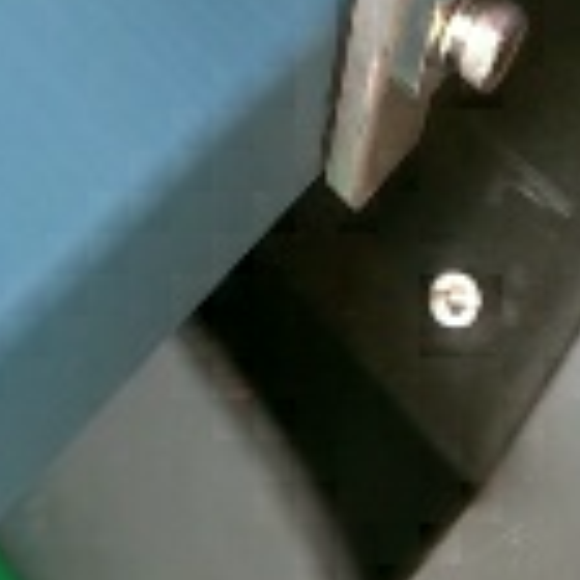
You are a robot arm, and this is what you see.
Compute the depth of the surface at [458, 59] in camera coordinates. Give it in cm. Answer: 11.8 centimetres.
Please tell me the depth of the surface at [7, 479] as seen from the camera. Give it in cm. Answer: 10.9 centimetres.
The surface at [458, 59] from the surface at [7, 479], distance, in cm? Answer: 7.7 centimetres.
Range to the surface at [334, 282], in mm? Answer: 205 millimetres.
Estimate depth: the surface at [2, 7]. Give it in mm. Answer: 114 millimetres.
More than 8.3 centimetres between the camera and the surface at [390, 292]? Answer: Yep.
